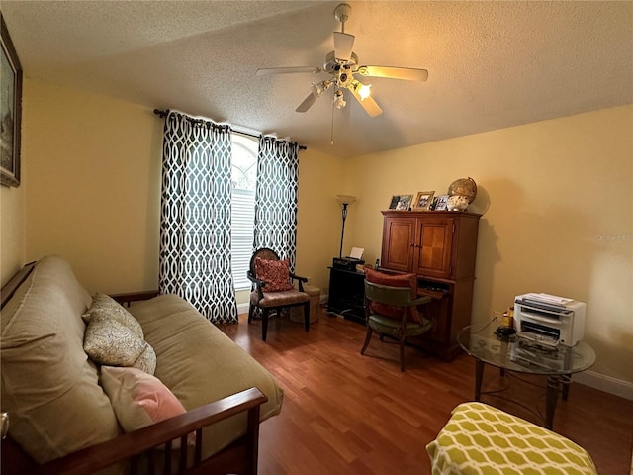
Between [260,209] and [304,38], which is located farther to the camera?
[260,209]

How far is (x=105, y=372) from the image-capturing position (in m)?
1.15

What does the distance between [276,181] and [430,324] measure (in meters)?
2.60

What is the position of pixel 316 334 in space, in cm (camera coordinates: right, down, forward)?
(1, 118, 340)

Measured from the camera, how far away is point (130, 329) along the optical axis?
171cm

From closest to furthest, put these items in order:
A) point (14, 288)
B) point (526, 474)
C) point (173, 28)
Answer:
point (526, 474) < point (14, 288) < point (173, 28)

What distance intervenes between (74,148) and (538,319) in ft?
14.3

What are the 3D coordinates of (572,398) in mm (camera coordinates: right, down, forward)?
(2128, 1337, 2346)

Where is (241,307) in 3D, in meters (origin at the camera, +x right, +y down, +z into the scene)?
(-1.04, 0.97, 3.93)

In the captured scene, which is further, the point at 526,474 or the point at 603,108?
the point at 603,108

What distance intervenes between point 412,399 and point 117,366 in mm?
2030

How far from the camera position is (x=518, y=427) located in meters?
1.26

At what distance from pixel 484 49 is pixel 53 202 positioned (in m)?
3.73

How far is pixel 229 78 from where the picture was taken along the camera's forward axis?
2.36 metres

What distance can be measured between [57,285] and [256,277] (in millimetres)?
2089

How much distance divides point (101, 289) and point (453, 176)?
13.6 feet

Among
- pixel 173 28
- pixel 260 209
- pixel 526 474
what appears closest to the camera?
pixel 526 474

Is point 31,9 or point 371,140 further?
point 371,140

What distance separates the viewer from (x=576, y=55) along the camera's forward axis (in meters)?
1.86

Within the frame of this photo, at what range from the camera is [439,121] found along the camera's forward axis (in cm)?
302

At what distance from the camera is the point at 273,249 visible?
12.9 feet

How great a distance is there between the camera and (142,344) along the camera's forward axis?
61.0 inches

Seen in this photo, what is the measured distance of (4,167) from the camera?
65.2 inches
